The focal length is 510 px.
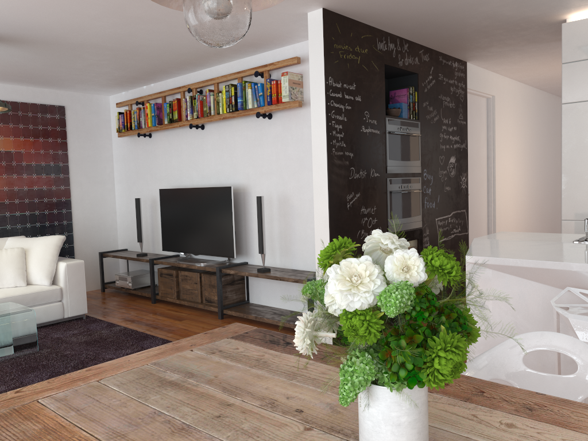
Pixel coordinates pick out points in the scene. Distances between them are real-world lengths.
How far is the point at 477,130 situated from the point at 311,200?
2.58 m

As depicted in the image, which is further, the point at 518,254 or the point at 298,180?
the point at 298,180

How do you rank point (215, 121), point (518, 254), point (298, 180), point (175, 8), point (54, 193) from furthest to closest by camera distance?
point (54, 193), point (215, 121), point (298, 180), point (518, 254), point (175, 8)

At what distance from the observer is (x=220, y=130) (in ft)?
17.2

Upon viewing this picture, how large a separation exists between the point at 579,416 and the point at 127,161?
20.2 ft

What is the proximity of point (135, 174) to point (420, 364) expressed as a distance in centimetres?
603

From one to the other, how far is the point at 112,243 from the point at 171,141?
5.96 ft

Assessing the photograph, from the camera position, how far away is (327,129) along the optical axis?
3.67m

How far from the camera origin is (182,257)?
5786 millimetres

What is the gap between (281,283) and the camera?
483 centimetres

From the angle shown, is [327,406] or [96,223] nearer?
[327,406]

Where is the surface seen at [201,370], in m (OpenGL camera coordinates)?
(-0.27, -0.44, -1.49)

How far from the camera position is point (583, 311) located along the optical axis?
2115 mm

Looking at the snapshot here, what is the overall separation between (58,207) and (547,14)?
551cm

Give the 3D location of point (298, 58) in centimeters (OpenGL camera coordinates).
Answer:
(4, 137, -431)

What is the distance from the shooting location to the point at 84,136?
21.1ft

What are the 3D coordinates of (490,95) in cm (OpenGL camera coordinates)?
(233, 148, -603)

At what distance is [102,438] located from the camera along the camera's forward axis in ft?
3.60

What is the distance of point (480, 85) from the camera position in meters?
5.74

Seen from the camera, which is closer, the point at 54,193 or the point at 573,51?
the point at 573,51

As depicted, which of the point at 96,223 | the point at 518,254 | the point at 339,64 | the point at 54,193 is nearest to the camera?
the point at 518,254

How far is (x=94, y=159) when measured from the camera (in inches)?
257

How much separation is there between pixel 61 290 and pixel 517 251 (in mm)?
4037
